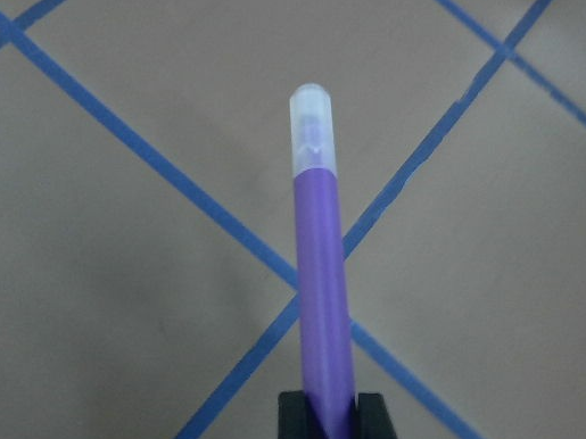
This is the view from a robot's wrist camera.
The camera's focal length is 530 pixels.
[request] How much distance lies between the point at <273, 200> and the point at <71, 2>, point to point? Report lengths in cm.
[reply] Approx. 18.6cm.
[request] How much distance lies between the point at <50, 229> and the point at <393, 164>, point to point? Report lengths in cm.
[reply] Approx. 22.8cm.
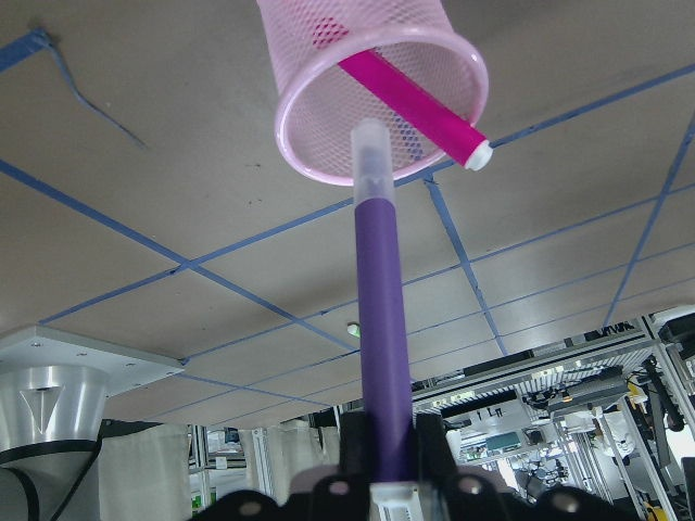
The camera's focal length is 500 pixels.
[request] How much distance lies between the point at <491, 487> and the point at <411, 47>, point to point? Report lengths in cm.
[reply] Approx. 16.9cm.
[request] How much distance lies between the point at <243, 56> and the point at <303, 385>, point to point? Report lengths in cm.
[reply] Approx. 88.1cm.
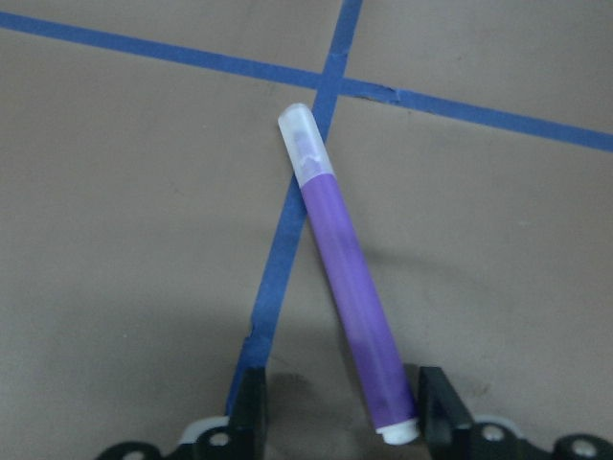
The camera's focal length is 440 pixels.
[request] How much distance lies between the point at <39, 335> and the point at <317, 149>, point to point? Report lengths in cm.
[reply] Approx. 12.6cm.
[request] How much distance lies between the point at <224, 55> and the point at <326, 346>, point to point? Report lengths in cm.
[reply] Approx. 14.6cm.
